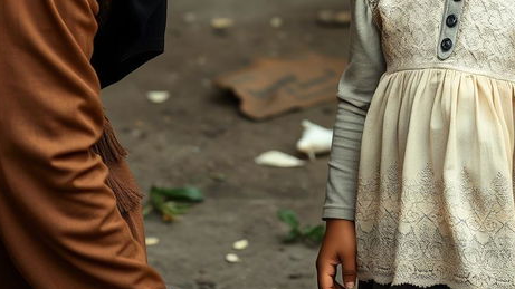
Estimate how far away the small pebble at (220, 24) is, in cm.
552.0
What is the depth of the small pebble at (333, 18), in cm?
544.1
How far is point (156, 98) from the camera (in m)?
4.80
